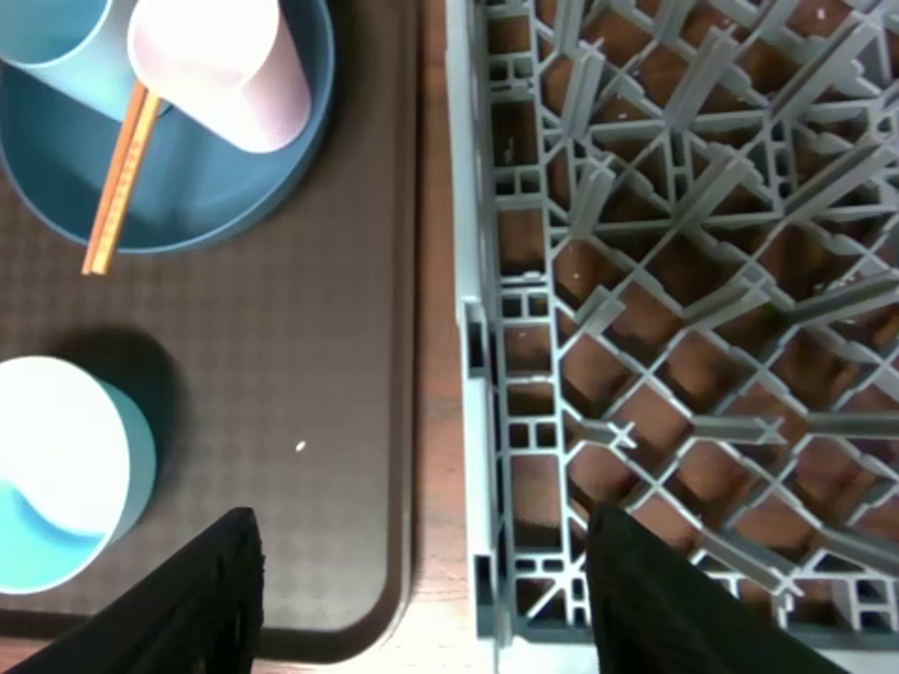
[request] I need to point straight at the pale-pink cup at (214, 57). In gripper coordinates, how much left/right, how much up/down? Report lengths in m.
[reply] It's 0.101 m to the left and 0.072 m up in the gripper's frame.
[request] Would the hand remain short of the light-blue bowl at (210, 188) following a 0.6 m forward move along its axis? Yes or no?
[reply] No.
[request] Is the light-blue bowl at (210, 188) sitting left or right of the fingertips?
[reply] Left, I think.
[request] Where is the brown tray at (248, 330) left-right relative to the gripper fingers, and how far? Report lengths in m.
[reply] Close to 0.095 m to the left.
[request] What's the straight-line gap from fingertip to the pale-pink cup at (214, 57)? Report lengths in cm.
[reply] That's about 29.3 cm.
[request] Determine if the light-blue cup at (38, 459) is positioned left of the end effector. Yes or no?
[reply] Yes.
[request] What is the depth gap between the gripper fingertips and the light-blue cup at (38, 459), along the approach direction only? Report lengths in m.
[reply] 0.221 m.
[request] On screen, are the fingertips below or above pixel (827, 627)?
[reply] The fingertips appear above pixel (827, 627) in the picture.
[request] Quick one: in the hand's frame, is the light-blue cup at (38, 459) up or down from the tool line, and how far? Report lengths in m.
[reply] You'd move 0.145 m down.
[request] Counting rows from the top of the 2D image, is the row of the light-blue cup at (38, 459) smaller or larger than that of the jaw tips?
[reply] The row number is smaller for the light-blue cup at (38, 459).
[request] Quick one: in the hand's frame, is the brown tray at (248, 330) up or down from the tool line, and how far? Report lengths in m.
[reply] The gripper's vertical error to the brown tray at (248, 330), expressed in its own frame, is 0.073 m down.
